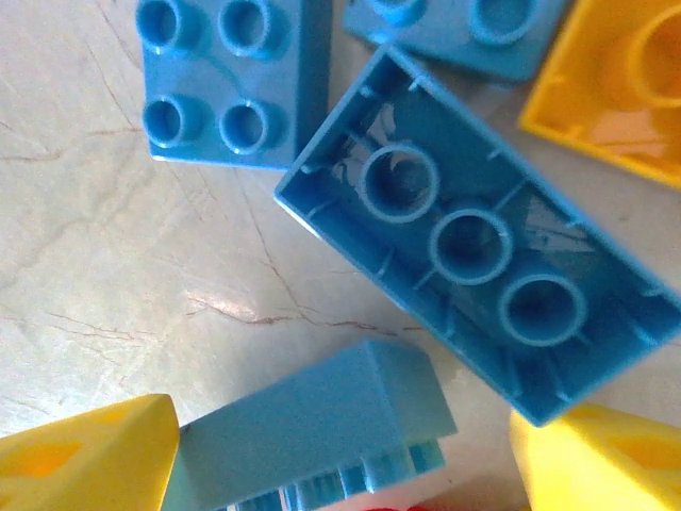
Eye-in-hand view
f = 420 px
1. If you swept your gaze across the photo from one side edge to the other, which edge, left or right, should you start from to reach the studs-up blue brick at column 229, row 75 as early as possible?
left
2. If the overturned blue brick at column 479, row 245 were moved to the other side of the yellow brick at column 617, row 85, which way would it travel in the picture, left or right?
right
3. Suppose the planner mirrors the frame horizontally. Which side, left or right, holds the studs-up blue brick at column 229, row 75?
right
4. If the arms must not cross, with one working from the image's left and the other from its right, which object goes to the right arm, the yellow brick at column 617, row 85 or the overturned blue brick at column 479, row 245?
the yellow brick
